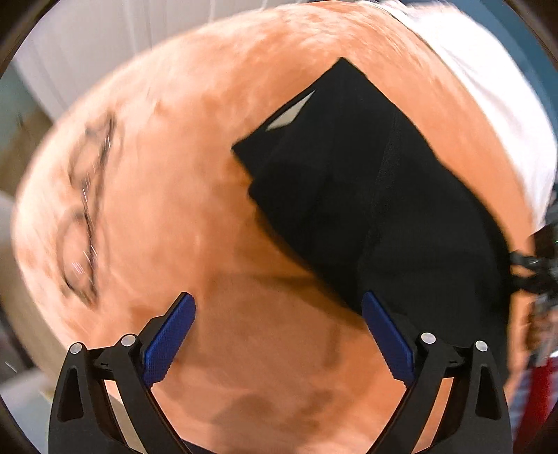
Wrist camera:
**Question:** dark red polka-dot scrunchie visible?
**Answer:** No.

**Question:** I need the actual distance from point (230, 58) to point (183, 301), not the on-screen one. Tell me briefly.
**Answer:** The real-world distance between point (230, 58) and point (183, 301) is approximately 209 mm.

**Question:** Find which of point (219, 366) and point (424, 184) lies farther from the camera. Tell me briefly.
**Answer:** Of point (219, 366) and point (424, 184), the camera is farther from point (424, 184).

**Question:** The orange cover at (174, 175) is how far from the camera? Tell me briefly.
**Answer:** The distance between the lens and the orange cover at (174, 175) is 120 mm.

